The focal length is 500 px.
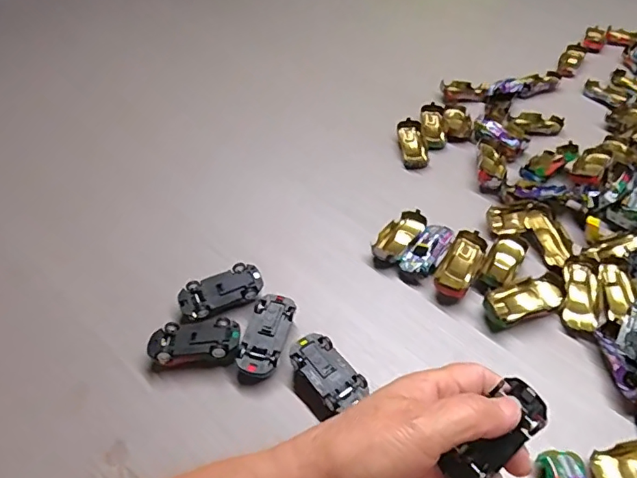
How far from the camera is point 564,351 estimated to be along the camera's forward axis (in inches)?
14.46

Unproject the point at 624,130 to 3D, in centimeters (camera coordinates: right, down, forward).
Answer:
(34.8, -12.3, 54.4)

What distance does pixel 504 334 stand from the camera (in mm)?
380

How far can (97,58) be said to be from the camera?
3.651 feet

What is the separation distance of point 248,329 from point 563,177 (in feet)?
1.127

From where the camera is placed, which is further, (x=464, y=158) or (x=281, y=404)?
(x=464, y=158)

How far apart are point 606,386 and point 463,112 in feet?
1.167

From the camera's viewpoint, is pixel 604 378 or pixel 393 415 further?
pixel 604 378

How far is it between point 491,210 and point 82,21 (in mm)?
939

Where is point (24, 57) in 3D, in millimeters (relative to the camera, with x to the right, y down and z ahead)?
(-548, -340, 977)

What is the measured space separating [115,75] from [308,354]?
40.21 inches

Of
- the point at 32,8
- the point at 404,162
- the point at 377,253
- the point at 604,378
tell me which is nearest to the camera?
the point at 604,378

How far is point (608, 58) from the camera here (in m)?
0.672

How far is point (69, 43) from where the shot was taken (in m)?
1.059

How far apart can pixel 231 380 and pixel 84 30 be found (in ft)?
3.172

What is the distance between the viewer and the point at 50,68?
102.8cm

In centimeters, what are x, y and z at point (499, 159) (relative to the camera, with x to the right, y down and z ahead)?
(19.1, -8.4, 51.3)

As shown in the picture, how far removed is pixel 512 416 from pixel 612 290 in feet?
0.714

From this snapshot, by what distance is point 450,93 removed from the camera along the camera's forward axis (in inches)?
23.87

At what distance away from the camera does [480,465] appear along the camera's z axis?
0.258 m

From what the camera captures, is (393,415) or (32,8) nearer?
(393,415)

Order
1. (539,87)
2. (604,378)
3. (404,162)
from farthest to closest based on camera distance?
(539,87), (404,162), (604,378)

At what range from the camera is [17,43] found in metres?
0.938
